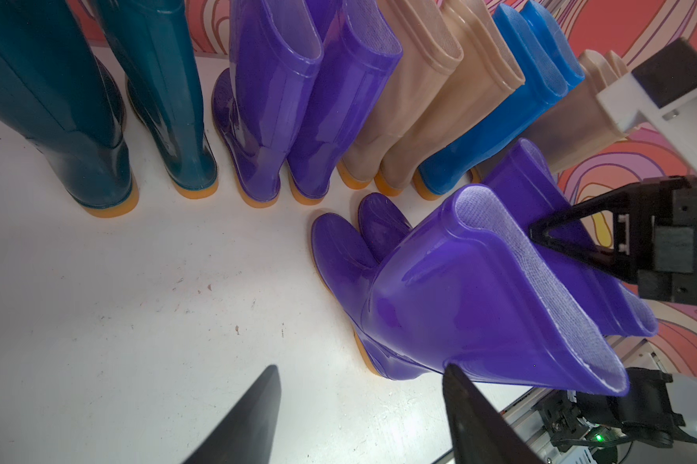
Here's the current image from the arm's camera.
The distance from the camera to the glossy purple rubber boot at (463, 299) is 200 millimeters.
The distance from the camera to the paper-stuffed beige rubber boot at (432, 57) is 266 millimeters.
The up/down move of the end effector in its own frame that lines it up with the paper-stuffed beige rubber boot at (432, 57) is 114 millimeters up.
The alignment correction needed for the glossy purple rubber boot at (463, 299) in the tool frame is 77 millimeters right and 46 millimeters down.
